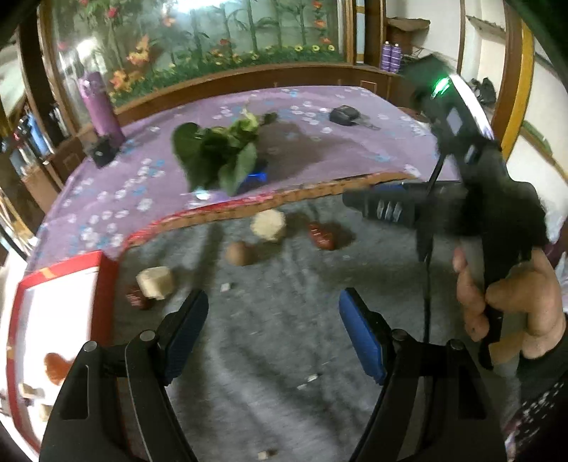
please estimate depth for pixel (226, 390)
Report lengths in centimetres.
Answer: Roughly 12.3 centimetres.
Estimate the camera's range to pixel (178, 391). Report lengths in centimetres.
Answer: Close to 11.8 centimetres.
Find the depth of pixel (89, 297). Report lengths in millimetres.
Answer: Around 167 millimetres.
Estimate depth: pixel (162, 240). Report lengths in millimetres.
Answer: Roughly 201 millimetres from the viewpoint.
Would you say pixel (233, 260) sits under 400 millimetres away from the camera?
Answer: Yes.
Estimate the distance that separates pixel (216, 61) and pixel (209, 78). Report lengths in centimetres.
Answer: Best guess: 12.4 centimetres.
